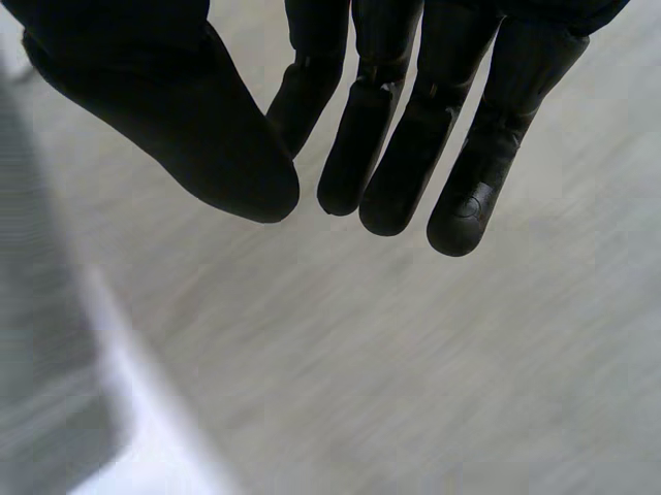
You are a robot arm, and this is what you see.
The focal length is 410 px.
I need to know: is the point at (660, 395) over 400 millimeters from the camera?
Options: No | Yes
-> Yes
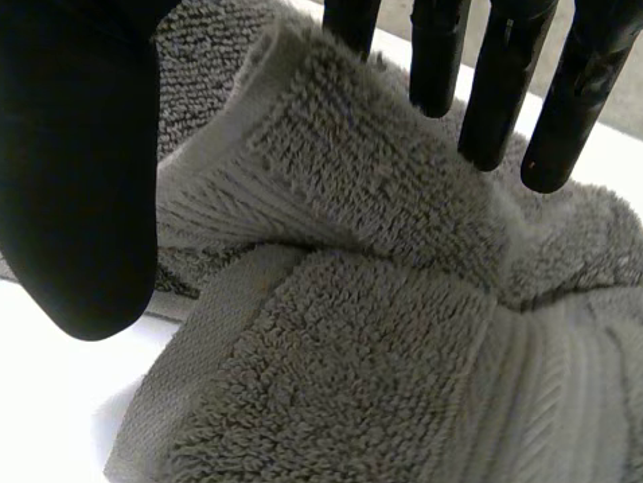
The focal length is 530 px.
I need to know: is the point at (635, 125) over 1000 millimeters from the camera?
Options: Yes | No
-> No
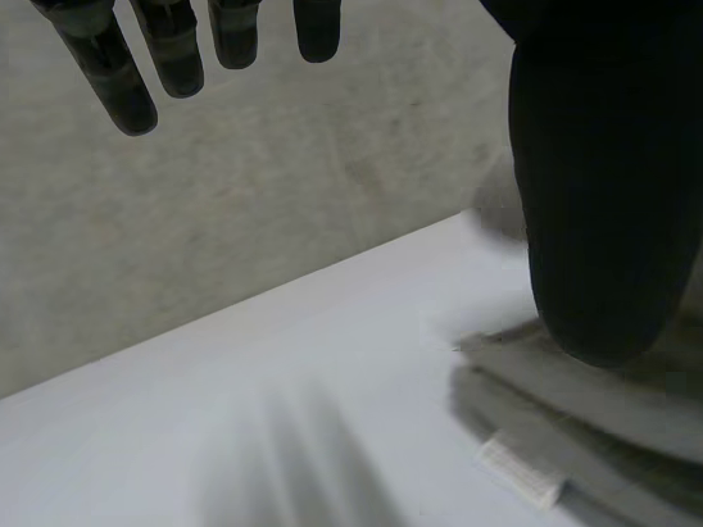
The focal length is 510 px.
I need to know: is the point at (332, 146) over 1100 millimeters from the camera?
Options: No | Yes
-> No
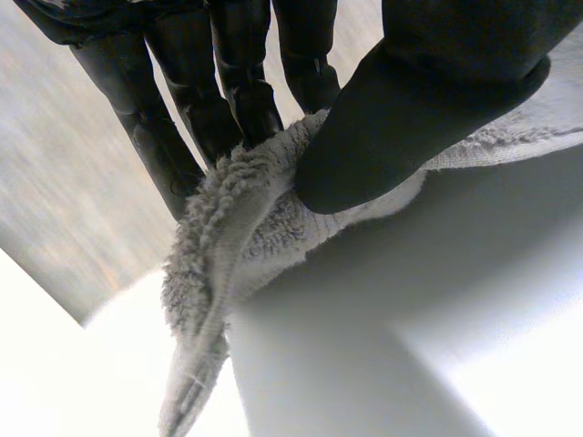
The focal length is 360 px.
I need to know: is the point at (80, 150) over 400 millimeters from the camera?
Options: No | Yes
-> Yes
